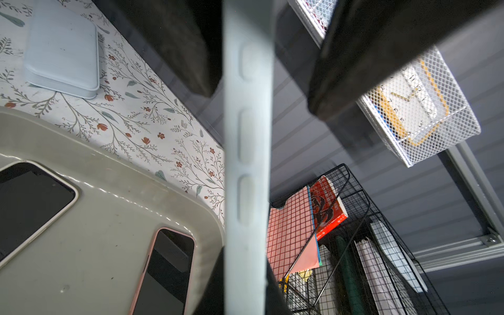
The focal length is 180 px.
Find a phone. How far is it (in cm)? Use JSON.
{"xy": [163, 287], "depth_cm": 25.4}
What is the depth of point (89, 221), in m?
0.24
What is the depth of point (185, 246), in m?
0.31
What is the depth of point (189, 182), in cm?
39.8
